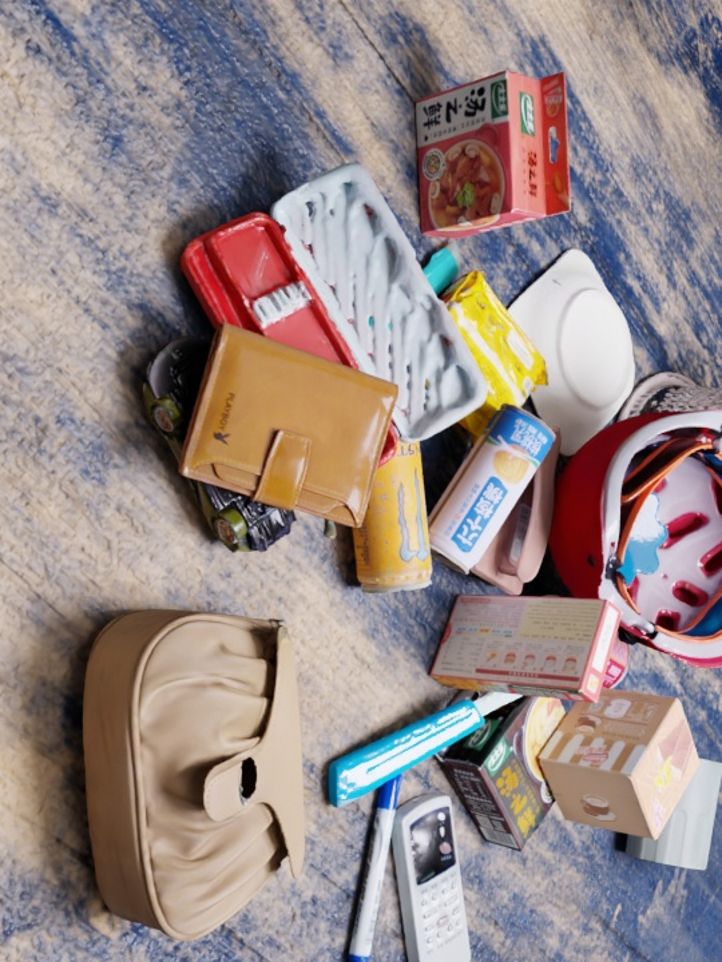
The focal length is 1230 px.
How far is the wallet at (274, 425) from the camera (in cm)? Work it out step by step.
Edges: (196, 398), (382, 453)
True span ≈ 13.0 cm
Span in pixels = √((382 − 196)² + (453 − 398)²) = 194 px
Depth = focal length × true span ÷ span in pixels = 1230 × 13.0 ÷ 194 = 82.4 cm
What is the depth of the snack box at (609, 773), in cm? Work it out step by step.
Edges: (539, 763), (699, 763)
True span ≈ 13.6 cm
Span in pixels = 699 − 539 = 160 px
Depth = focal length × true span ÷ span in pixels = 1230 × 13.6 ÷ 160 = 104.5 cm
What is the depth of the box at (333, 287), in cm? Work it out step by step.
Edges: (283, 196), (418, 441)
True span ≈ 20.0 cm
Span in pixels = √((418 − 283)² + (441 − 196)²) = 280 px
Depth = focal length × true span ÷ span in pixels = 1230 × 20.0 ÷ 280 = 87.9 cm
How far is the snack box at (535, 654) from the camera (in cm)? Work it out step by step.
Edges: (442, 635), (610, 652)
True span ≈ 13.5 cm
Span in pixels = √((610 − 442)² + (652 − 635)²) = 169 px
Depth = focal length × true span ÷ span in pixels = 1230 × 13.5 ÷ 169 = 98.3 cm
